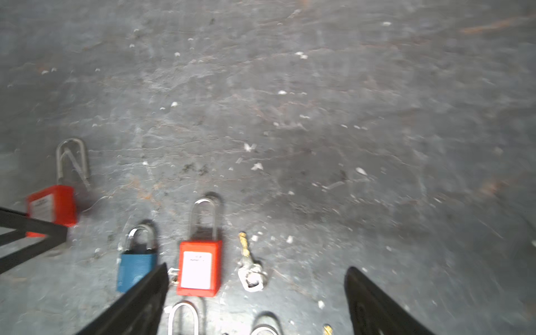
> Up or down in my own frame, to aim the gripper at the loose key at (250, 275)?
Down.
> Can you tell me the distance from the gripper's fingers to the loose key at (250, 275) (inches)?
4.5 inches.
